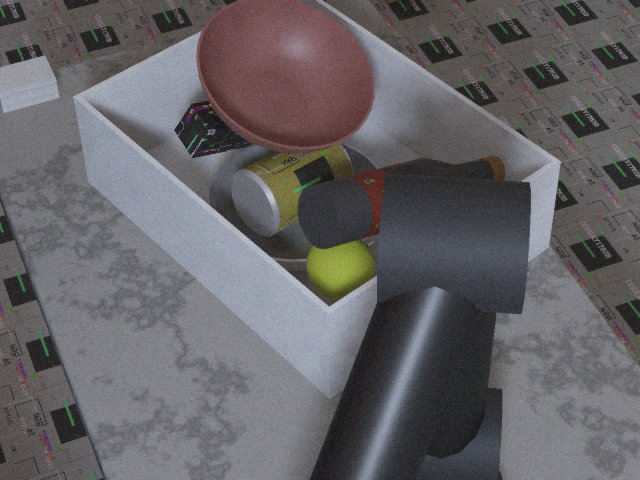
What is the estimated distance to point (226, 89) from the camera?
1504mm

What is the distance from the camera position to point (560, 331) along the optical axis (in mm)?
1424

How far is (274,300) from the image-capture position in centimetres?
135.9

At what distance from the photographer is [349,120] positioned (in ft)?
4.914

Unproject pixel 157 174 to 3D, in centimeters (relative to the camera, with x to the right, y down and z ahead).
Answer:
(-15.9, -6.4, 142.9)

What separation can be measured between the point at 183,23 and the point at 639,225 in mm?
1064

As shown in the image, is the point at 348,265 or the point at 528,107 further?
the point at 528,107

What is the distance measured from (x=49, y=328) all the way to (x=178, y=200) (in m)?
0.184

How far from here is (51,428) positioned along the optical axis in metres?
2.329

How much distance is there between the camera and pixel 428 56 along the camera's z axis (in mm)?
2986

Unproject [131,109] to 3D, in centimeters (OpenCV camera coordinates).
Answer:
(-20.2, -14.0, 156.0)

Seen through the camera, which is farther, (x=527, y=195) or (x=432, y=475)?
(x=432, y=475)

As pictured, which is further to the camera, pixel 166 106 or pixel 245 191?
pixel 166 106

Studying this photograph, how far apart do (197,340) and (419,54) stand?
5.481ft

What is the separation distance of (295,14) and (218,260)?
0.290 m

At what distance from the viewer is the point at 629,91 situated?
2898mm

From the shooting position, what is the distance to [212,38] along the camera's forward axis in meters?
1.487
